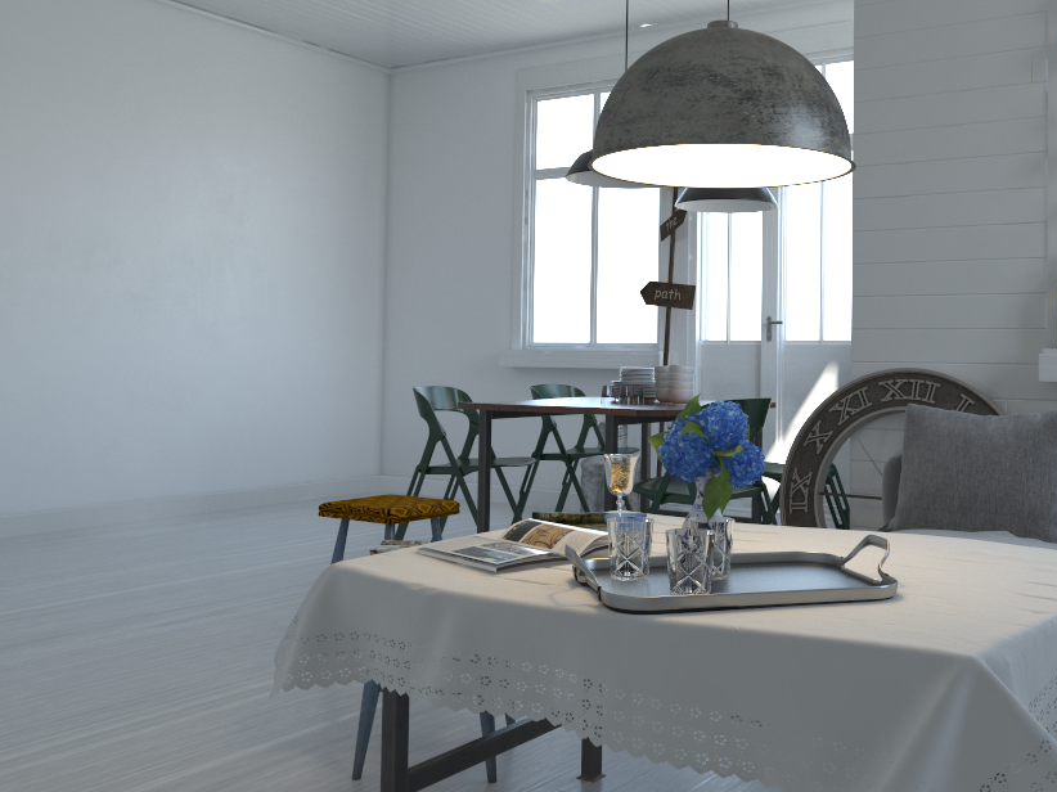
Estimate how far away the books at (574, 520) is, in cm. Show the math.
Endpoints: (532, 518), (606, 518)
Physical span ≈ 18.8 cm
Apparent span = 606 − 532 = 74 px
Focal length ≈ 1140 px
Depth = focal length × physical span / apparent span = 1140 × 18.8 / 74 = 289.6 cm
